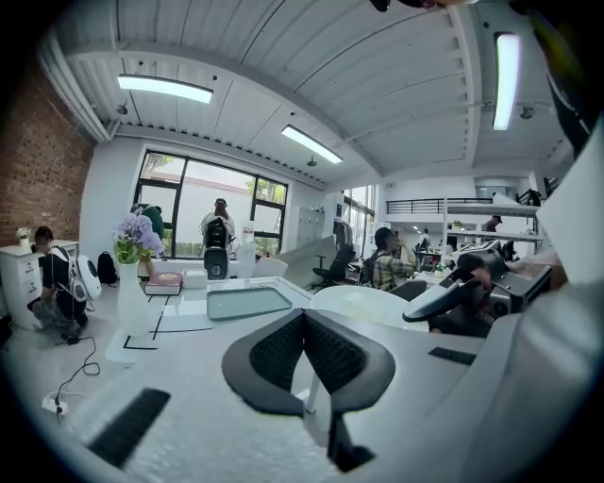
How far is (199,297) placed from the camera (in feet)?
1.742

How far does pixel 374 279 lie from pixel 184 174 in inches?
151.15

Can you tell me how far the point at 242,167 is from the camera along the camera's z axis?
9.830 feet

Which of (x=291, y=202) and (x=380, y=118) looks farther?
(x=291, y=202)

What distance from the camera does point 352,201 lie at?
590.5cm

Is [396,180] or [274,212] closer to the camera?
[396,180]

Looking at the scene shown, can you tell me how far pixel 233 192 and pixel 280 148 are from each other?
1.504 meters

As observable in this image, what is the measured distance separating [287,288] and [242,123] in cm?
270.0

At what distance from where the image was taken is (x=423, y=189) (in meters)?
5.414

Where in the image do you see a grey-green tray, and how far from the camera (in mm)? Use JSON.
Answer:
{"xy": [248, 303], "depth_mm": 565}

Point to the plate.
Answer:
(363, 305)

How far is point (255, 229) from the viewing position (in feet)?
11.732

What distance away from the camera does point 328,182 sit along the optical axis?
4323 mm

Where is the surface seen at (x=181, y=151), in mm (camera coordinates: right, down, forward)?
(-2467, -1821, 2117)

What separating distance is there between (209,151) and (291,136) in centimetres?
191.8

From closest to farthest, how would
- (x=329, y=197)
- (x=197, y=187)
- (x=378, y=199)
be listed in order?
1. (x=197, y=187)
2. (x=329, y=197)
3. (x=378, y=199)

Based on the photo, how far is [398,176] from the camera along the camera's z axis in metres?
2.736

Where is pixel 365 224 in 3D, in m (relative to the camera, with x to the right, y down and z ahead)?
(3.126, -0.793, 6.666)

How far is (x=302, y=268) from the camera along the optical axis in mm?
3221
